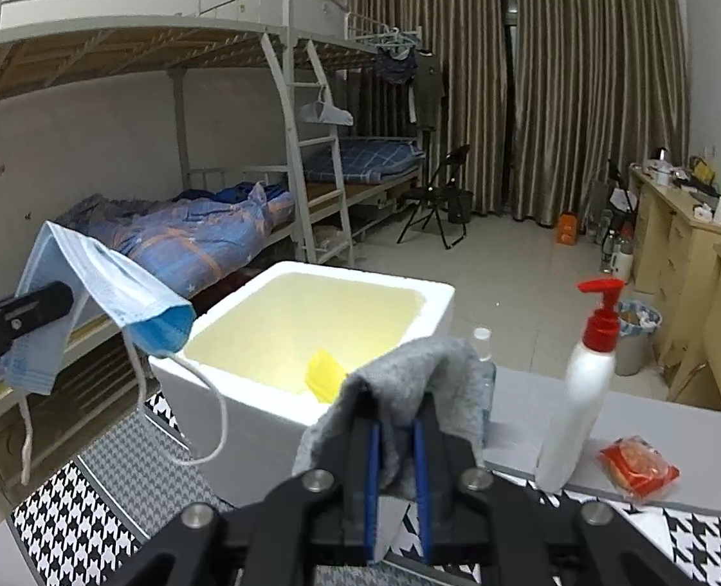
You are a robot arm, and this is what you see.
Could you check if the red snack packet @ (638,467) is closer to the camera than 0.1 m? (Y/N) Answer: N.
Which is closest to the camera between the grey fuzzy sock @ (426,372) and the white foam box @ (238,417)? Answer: The grey fuzzy sock.
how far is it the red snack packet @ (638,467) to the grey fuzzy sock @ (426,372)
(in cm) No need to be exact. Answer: 32 cm.
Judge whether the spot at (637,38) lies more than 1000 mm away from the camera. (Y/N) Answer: Y.
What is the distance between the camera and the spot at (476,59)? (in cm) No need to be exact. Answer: 307 cm.
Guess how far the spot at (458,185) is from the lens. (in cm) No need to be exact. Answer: 353 cm.
